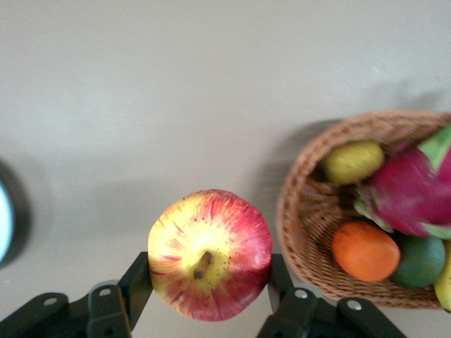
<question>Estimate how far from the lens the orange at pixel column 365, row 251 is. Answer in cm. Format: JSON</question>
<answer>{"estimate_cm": 31.5}</answer>
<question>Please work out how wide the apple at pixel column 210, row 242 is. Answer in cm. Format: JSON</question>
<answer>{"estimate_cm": 6.3}</answer>
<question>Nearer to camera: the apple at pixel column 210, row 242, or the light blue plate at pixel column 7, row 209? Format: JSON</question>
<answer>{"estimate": "apple"}</answer>
